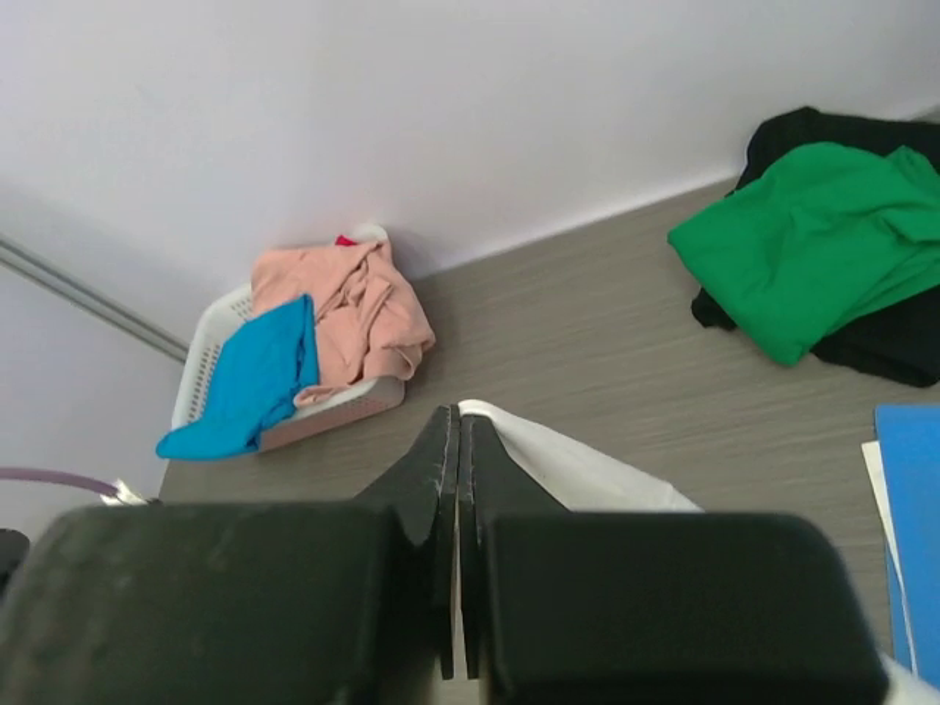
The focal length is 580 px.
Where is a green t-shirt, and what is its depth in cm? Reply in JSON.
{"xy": [830, 238], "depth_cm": 49.6}
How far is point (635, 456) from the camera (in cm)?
55.5
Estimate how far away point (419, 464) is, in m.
0.103
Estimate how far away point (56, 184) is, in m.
0.722
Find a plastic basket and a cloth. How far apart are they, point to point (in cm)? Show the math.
Plastic basket: pixel (376, 395), depth ≈ 67.7 cm
Cloth: pixel (266, 363), depth ≈ 72.6 cm
Difference in the image plane ≈ 15.2 cm
Depth difference = 72.6 - 67.7 = 4.9 cm
Total distance = √(difference in the image plane² + depth difference²) = √(15.2² + 4.9²) = 16.0 cm
